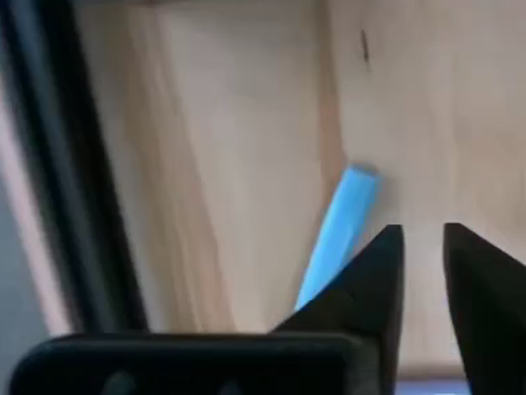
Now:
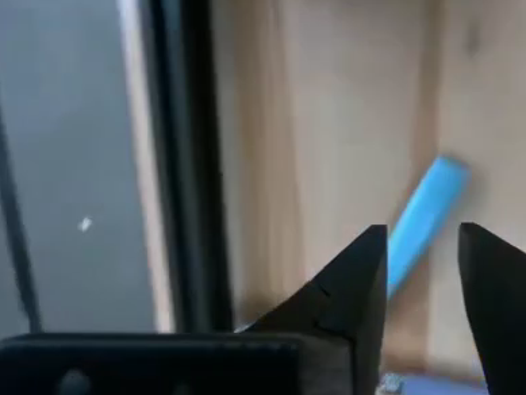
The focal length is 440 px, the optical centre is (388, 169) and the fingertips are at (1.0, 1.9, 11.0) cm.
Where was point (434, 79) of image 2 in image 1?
[333, 92]
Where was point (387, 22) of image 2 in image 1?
[277, 41]
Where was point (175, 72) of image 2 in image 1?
[48, 116]
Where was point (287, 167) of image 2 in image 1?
[194, 197]
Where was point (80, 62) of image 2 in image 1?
out of view
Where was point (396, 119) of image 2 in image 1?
[301, 136]
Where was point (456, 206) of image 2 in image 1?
[372, 211]
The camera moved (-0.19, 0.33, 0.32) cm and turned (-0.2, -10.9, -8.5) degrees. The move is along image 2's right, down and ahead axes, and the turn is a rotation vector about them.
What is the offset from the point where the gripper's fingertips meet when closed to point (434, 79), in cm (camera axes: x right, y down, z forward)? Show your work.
In image 1: (333, 92)
Lens distortion: small
With the camera's turn undone = (333, 92) rotated by (0.2, 10.9, 8.5) degrees = (429, 90)
Parallax in y = 90 − 79 = 11 px
Pixels from centre = 90 − 169 = -79 px
Depth = (focal length × move down − pixels from centre × move ahead) ÷ parallax = (440 × 0.33 − (-79) × 0.32) ÷ 11 = (145.2 − (-25.28)) ÷ 11 = 170.48 ÷ 11 = 15.5 cm
Right of the camera = (x − centre x) × depth ÷ focal length = (434 − 388) × 15.5 ÷ 440 = 1.6 cm
Down from the camera = (y − centre y) × depth ÷ focal length = (79 − 169) × 15.5 ÷ 440 = -3.2 cm
Offset = (right, down, depth) − fingertips = (1.6, -3.2, 15.5) − (1.0, 1.9, 11.0) = (0.6, -5.1, 4.5) cm
Between the fingers? no
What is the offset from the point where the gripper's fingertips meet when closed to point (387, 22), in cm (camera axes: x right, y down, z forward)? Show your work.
In image 1: (277, 41)
Lens distortion: small
With the camera's turn undone = (277, 41) rotated by (0.2, 10.9, 8.5) degrees = (382, 34)
Parallax in y = 34 − 22 = 12 px
Pixels from centre = 34 − 169 = -135 px
Depth = (focal length × move down − pixels from centre × move ahead) ÷ parallax = (440 × 0.33 − (-135) × 0.32) ÷ 12 = (145.2 − (-43.2)) ÷ 12 = 188.4 ÷ 12 = 15.7 cm
Right of the camera = (x − centre x) × depth ÷ focal length = (387 − 388) × 15.7 ÷ 440 = 0.0 cm
Down from the camera = (y − centre y) × depth ÷ focal length = (22 − 169) × 15.7 ÷ 440 = -5.2 cm
Offset = (right, down, depth) − fingertips = (0.0, -5.2, 15.7) − (1.0, 1.9, 11.0) = (-1.0, -7.1, 4.7) cm
Between the fingers? no
